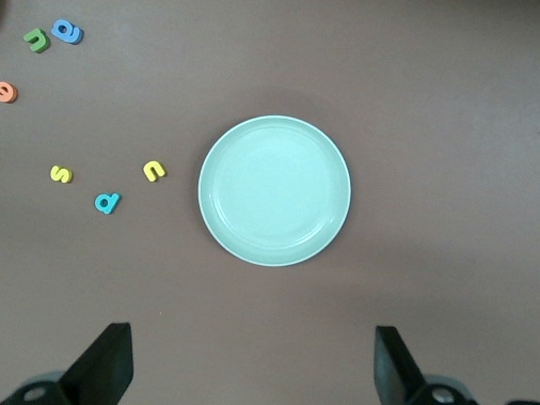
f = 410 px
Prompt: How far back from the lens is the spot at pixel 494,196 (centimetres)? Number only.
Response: 56.0

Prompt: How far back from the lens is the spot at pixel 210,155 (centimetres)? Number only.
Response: 53.2

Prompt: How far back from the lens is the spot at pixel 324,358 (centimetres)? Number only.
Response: 60.6

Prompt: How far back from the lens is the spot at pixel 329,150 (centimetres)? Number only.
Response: 53.4

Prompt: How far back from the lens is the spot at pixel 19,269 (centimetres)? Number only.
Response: 59.1

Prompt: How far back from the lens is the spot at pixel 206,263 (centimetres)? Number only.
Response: 58.5

